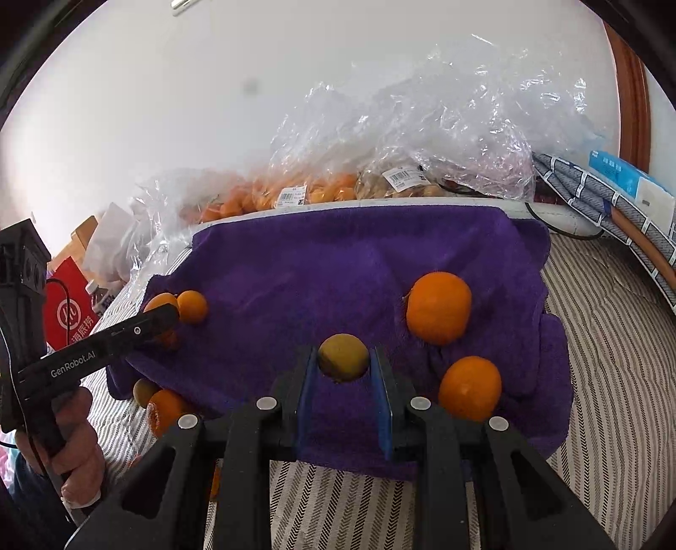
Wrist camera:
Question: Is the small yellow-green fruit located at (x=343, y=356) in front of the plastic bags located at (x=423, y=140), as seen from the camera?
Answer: Yes.

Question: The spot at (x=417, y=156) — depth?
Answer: 26.2 centimeters.

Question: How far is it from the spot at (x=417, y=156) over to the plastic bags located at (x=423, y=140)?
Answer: 3.6 centimeters.

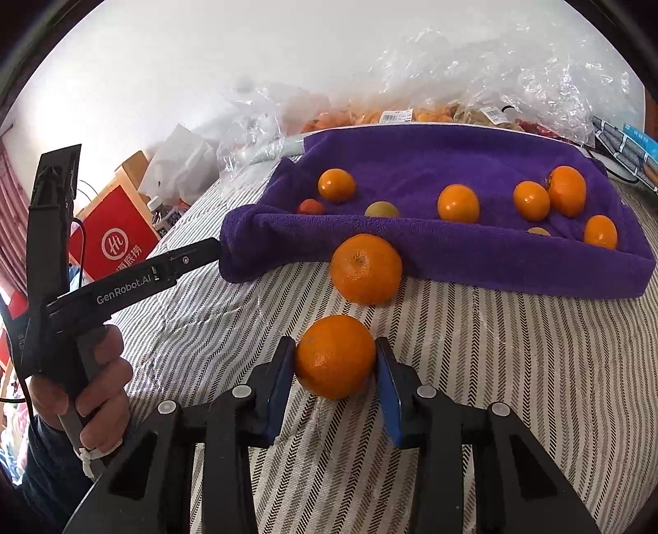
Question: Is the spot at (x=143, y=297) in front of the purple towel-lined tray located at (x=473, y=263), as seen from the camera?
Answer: Yes.

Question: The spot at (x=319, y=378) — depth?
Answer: 10.2 centimeters.

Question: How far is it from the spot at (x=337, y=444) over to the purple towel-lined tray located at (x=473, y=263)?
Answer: 12.1 centimeters.

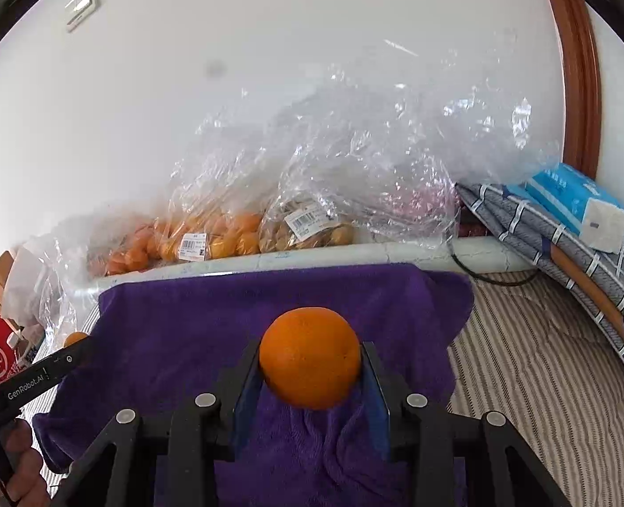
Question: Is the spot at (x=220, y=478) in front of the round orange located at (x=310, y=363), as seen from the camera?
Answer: No.

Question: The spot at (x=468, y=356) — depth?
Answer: 17.1 centimeters.

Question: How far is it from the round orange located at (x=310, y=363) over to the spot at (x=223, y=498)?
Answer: 12.8 centimeters.

